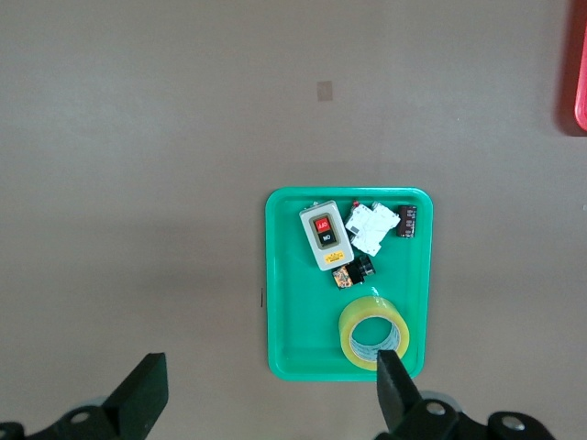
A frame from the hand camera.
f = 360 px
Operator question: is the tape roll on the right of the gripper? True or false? True
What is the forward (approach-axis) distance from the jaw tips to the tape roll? 39.8 centimetres
